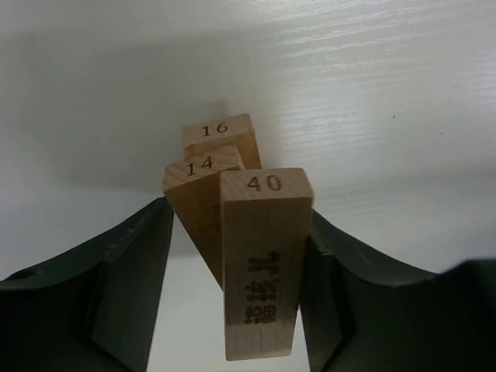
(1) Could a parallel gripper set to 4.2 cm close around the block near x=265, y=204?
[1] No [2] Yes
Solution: [2] Yes
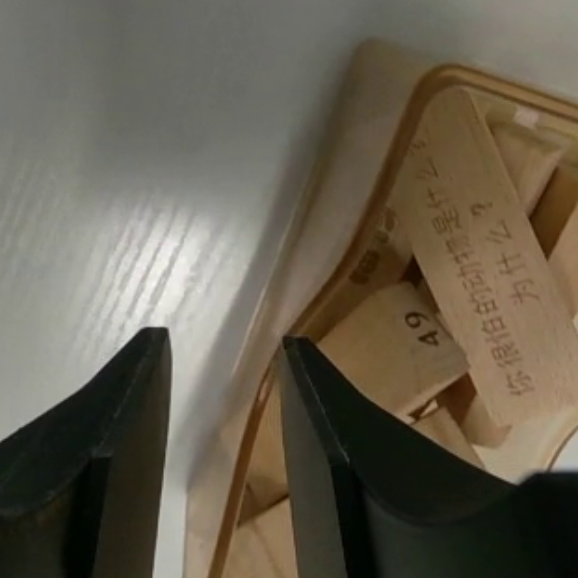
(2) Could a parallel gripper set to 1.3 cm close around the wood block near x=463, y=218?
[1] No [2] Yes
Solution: [1] No
